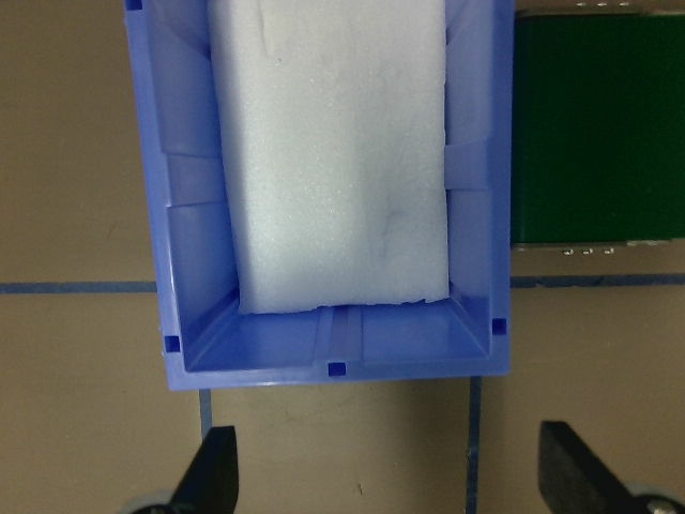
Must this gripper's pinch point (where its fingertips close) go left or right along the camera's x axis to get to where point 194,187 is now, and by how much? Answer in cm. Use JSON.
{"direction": "left", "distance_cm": 11.2}

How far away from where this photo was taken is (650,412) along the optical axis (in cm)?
43.9

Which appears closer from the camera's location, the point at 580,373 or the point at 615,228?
the point at 615,228

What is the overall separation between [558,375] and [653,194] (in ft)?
0.58

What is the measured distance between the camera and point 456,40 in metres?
0.33

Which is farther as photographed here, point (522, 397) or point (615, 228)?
point (522, 397)

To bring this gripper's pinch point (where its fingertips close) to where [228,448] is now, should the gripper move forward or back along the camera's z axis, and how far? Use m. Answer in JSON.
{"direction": "back", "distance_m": 0.024}

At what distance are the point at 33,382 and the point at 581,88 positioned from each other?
0.50 m

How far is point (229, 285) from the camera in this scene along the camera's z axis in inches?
14.96

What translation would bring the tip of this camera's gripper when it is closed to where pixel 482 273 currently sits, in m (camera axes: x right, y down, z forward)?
(0.068, -0.049, 0.132)

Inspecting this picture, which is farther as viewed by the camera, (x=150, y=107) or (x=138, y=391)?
(x=138, y=391)

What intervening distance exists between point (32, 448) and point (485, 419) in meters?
0.41

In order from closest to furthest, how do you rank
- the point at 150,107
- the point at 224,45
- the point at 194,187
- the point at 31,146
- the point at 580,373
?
the point at 150,107, the point at 194,187, the point at 224,45, the point at 31,146, the point at 580,373

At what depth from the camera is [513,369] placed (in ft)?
1.42

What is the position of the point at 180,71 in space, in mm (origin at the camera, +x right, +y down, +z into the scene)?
(-104, -118, 312)

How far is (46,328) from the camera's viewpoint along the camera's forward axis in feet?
1.40

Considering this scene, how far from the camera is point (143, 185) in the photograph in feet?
1.34

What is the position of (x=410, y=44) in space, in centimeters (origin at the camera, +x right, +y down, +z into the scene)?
(4.7, -15.6, 36.1)

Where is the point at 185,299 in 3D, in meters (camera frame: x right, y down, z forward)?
(-0.097, 0.024, 0.301)

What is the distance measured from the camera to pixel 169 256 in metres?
0.29

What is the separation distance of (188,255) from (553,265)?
0.963 feet

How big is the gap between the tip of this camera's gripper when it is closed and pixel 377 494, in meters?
0.33

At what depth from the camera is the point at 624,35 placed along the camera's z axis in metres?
0.32

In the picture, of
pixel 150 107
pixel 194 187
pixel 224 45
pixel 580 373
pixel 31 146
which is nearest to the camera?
pixel 150 107

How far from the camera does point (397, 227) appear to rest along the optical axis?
1.254 ft

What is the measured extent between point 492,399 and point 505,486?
0.09 metres

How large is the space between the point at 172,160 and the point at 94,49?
0.17 m
